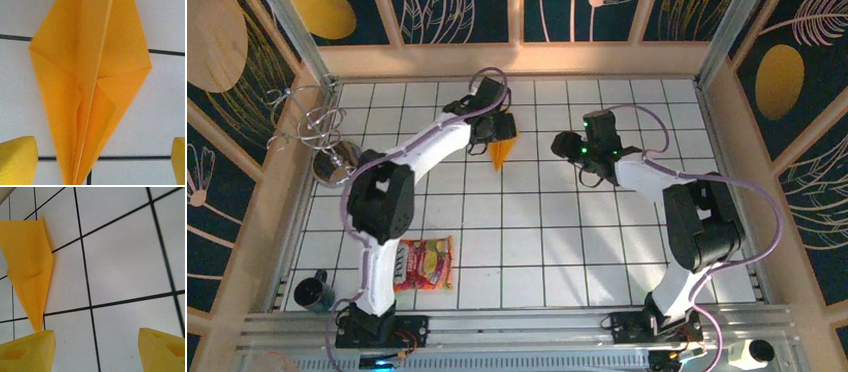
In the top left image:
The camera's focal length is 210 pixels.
| fingertip-to-plane @ 86,64 distance | 8 cm |
